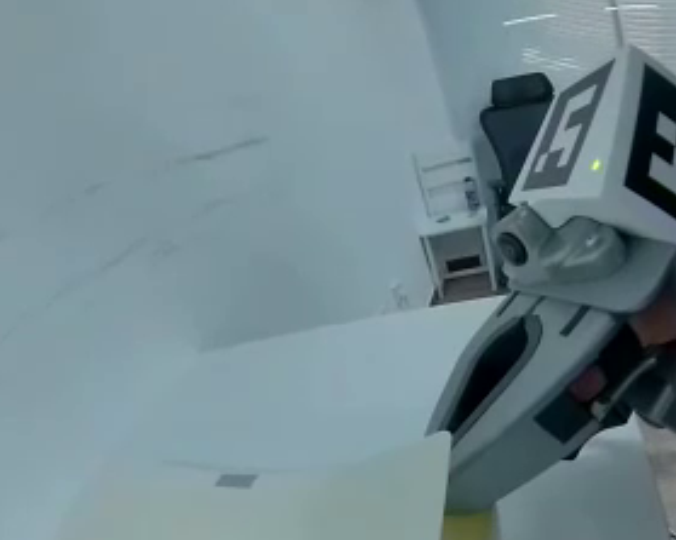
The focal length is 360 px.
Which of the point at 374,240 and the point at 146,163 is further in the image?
the point at 374,240

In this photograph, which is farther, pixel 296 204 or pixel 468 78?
pixel 468 78

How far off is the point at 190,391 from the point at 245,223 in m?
0.435

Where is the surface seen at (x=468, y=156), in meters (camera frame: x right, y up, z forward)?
(0.788, 0.749, 2.297)

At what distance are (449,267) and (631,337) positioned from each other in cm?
250.3

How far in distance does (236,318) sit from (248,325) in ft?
0.122

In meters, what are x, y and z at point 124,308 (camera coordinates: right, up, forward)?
(-0.320, -0.041, 0.536)

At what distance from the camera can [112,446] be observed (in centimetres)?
43.8

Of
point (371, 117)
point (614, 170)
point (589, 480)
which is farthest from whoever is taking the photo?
point (371, 117)

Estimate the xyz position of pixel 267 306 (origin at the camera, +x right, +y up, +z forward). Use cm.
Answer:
(-15.7, -7.7, 83.2)

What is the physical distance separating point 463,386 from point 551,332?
0.166 feet

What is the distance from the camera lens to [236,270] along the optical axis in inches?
30.63

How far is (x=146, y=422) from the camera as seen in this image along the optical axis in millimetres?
463

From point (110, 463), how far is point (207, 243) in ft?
1.416

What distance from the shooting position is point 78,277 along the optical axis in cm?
48.9

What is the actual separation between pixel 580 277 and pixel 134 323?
584 millimetres

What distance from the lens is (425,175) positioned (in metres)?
2.396

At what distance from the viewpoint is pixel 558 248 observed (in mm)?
131

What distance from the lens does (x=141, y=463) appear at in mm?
370

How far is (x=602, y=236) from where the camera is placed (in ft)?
0.363

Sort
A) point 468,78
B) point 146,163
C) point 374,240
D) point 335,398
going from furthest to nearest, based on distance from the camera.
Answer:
1. point 468,78
2. point 374,240
3. point 146,163
4. point 335,398

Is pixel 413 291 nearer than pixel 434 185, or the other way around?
pixel 413 291

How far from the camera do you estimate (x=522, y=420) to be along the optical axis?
0.345 feet
